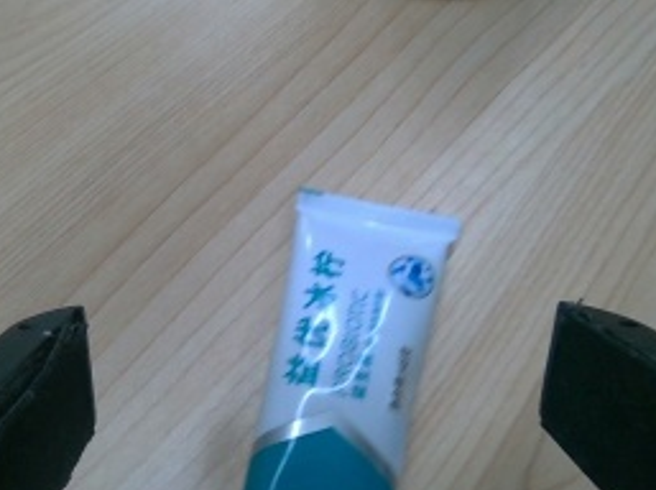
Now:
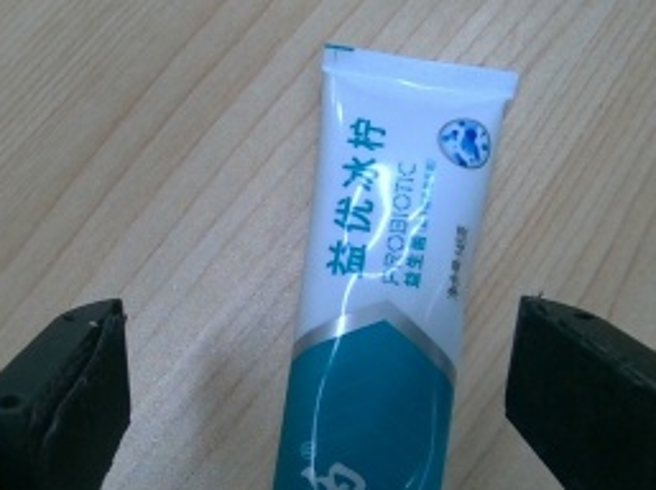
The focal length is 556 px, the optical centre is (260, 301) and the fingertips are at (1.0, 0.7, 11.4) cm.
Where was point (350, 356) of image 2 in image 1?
[301, 458]
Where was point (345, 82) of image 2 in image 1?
[314, 220]
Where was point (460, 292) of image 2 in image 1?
[405, 405]
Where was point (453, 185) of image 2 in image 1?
[399, 311]
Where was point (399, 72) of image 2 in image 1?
[360, 214]
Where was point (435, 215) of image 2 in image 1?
[382, 337]
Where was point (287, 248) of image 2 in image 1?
[257, 358]
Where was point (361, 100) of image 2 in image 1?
[326, 235]
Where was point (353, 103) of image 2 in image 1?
[320, 237]
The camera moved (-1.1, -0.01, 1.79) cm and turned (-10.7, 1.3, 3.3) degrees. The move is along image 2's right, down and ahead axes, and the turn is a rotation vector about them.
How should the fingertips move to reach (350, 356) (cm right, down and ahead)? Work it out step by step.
Same point in image 1: (301, 458)
Lens distortion: small
Corrected for the turn = (301, 458) rotated by (10.7, -1.3, -3.3) degrees = (293, 348)
Parallax in x = 293 - 350 = -57 px
Pixels from centre = 293 - 260 = 33 px
Depth = (focal length × move right - pixels from centre × move ahead) / parallax = (556 × (-1.1) - 33 × 1.79) / (-57) = (-611.6 - 59.07) / (-57) = -670.67 / (-57) = 11.8 cm
Right of the camera = (x - centre x) × depth / focal length = (350 - 260) × 11.8 / 556 = 1.9 cm
Down from the camera = (y - centre y) × depth / focal length = (356 - 301) × 11.8 / 556 = 1.2 cm
Offset = (right, down, depth) - fingertips = (1.9, 1.2, 11.8) - (1.0, 0.7, 11.4) = (0.9, 0.5, 0.4) cm
Between the fingers? yes
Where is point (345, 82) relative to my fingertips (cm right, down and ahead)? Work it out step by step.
Same point in image 1: (314, 220)
Lens distortion: small
Corrected for the turn = (314, 220) rotated by (10.7, -1.3, -3.3) degrees = (295, 107)
Parallax in x = 295 - 345 = -50 px
Pixels from centre = 295 - 260 = 35 px
Depth = (focal length × move right - pixels from centre × move ahead) / parallax = (556 × (-1.1) - 35 × 1.79) / (-50) = (-611.6 - 62.65) / (-50) = -674.25 / (-50) = 13.5 cm
Right of the camera = (x - centre x) × depth / focal length = (345 - 260) × 13.5 / 556 = 2.1 cm
Down from the camera = (y - centre y) × depth / focal length = (82 - 301) × 13.5 / 556 = -5.3 cm
Offset = (right, down, depth) - fingertips = (2.1, -5.3, 13.5) - (1.0, 0.7, 11.4) = (1.1, -6.0, 2.1) cm
Between the fingers? no
